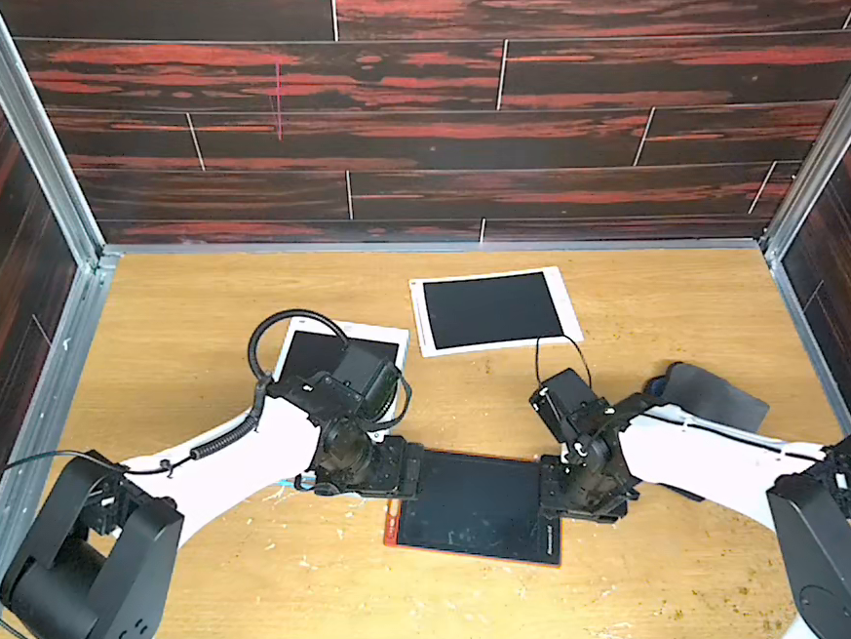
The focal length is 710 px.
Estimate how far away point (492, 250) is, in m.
1.24
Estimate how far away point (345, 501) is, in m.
0.94
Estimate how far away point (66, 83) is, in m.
1.01
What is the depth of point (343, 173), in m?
1.12
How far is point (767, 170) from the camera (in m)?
1.14
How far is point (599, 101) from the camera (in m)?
1.03
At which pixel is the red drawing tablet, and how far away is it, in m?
(483, 511), 0.909 m
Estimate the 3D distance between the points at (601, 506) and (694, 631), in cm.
18.8
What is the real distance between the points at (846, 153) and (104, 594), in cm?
114.4
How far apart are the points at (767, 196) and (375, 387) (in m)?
0.82
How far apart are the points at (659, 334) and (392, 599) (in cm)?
57.4
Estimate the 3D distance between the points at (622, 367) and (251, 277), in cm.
61.1
